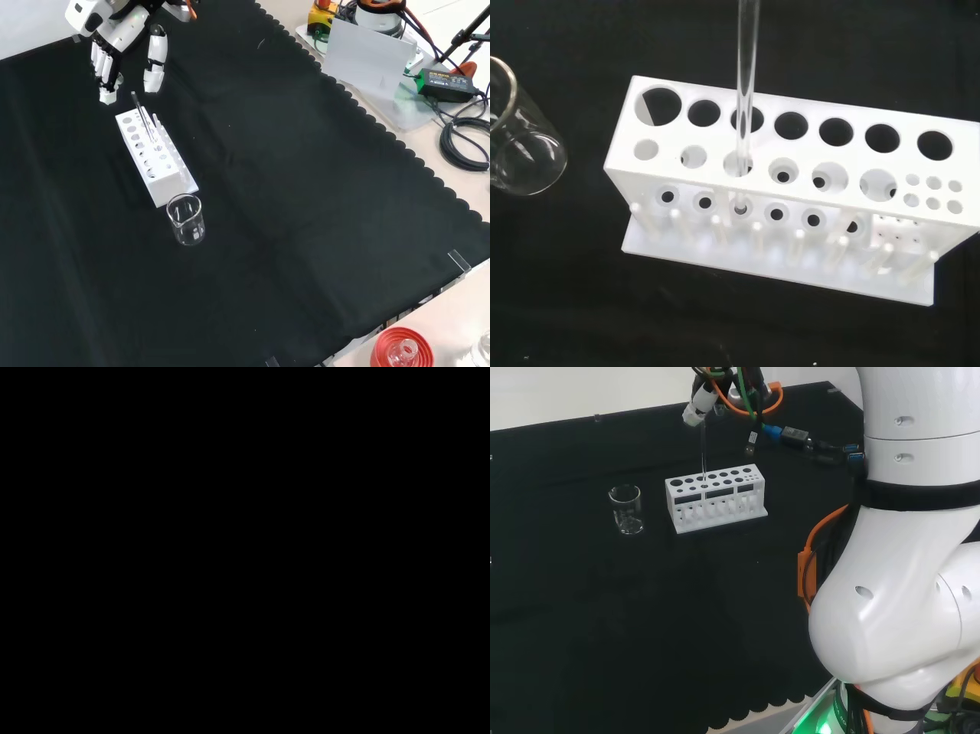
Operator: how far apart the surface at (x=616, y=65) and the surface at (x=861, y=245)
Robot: approximately 26.3 centimetres
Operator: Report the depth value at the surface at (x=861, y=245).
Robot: approximately 34.9 centimetres
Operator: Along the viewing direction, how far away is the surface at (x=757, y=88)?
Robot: approximately 41.1 centimetres
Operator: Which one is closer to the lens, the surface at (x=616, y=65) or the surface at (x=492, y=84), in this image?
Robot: the surface at (x=492, y=84)
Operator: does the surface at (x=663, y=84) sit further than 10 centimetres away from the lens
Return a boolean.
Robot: true
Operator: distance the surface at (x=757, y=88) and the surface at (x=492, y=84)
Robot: approximately 20.7 centimetres
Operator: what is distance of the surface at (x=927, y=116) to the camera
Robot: approximately 29.7 centimetres
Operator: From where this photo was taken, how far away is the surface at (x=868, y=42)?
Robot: approximately 42.7 centimetres
